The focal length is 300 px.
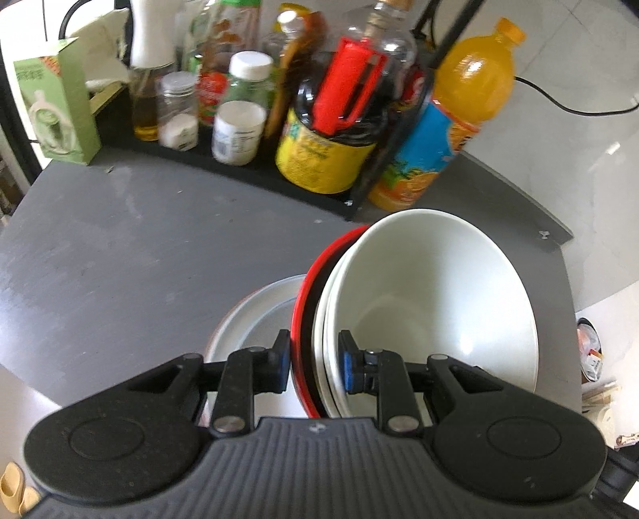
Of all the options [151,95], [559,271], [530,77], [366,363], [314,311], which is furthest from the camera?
[559,271]

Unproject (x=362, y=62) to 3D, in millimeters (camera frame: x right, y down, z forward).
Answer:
(34, -160, 191)

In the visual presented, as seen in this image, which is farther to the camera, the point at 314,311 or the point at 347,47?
the point at 347,47

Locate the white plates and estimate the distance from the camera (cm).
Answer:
(255, 316), 23.6 cm

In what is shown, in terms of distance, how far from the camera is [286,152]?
0.29 meters

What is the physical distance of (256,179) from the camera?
0.32m

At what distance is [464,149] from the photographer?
17.44 inches

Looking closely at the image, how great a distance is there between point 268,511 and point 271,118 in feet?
1.09

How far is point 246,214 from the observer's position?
31.3 centimetres

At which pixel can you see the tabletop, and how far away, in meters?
(119, 256), 0.249 meters

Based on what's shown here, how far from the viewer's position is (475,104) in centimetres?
21.8

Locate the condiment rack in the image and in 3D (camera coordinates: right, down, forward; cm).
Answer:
[259, 171], at (-6.5, -10.5, 31.2)

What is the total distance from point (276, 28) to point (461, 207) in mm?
378

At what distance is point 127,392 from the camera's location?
6.2 cm

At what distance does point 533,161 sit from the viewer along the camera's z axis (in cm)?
41.5

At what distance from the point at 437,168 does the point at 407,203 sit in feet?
0.23

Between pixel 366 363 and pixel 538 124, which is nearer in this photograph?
pixel 366 363

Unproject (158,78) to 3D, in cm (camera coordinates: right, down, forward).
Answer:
(-16.7, -19.5, 23.0)

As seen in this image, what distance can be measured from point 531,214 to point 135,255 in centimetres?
68.2

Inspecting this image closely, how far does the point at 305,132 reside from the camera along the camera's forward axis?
26.0cm

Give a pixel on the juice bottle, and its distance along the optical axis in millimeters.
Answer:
[452,124], 243 millimeters
